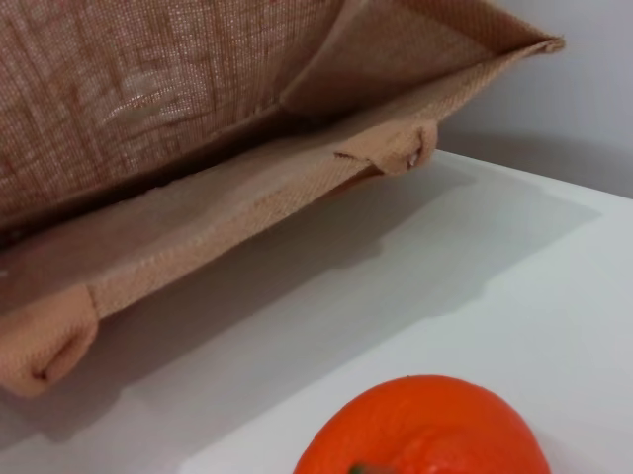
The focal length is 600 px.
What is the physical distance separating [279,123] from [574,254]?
0.229 metres

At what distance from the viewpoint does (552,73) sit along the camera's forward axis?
0.420 metres

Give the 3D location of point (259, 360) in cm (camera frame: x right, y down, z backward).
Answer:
(-3.2, 6.2, -30.2)

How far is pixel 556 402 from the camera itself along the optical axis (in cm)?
24.7

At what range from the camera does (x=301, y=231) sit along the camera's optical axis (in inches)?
15.70

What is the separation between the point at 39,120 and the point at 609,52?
1.144ft

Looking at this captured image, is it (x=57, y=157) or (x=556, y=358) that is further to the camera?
(x=57, y=157)

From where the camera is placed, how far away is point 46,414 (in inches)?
11.90

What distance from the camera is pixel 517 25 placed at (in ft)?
1.031

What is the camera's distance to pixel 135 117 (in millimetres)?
381

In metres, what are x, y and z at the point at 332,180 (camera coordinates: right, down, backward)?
(0.005, -0.029, -0.296)

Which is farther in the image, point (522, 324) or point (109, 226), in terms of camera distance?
point (109, 226)

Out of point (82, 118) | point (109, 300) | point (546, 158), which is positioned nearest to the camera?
point (109, 300)

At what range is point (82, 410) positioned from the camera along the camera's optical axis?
299mm

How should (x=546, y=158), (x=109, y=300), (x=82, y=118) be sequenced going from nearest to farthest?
1. (x=109, y=300)
2. (x=82, y=118)
3. (x=546, y=158)

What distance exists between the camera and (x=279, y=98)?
0.428 metres

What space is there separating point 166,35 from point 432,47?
153 mm

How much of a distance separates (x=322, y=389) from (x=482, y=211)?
0.165 m

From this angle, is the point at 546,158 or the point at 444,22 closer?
the point at 444,22

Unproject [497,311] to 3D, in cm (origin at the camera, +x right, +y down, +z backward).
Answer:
(8.7, 3.6, -29.8)

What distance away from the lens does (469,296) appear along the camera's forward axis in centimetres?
31.2

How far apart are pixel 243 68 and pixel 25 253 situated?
181mm

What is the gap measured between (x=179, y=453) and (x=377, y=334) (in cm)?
10.8
